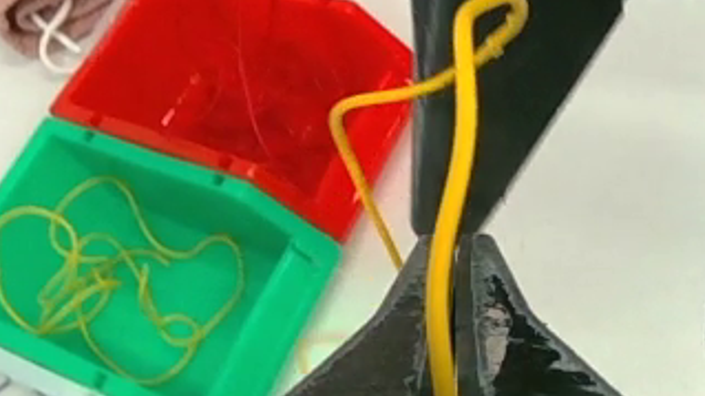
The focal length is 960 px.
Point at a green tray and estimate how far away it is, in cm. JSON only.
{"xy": [195, 202], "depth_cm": 52.1}
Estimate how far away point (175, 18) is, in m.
0.591
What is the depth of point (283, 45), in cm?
58.6
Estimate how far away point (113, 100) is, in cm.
56.4
